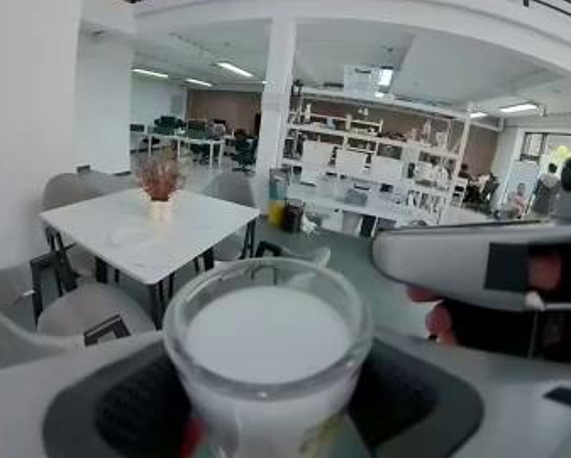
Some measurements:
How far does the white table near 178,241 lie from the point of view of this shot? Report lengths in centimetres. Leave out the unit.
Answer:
80
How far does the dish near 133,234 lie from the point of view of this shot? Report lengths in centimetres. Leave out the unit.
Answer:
78
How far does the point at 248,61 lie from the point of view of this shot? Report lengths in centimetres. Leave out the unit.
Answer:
426
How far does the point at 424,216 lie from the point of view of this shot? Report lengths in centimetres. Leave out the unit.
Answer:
279
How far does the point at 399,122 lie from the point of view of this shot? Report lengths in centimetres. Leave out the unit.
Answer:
485
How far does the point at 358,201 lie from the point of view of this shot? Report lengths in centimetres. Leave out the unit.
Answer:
287
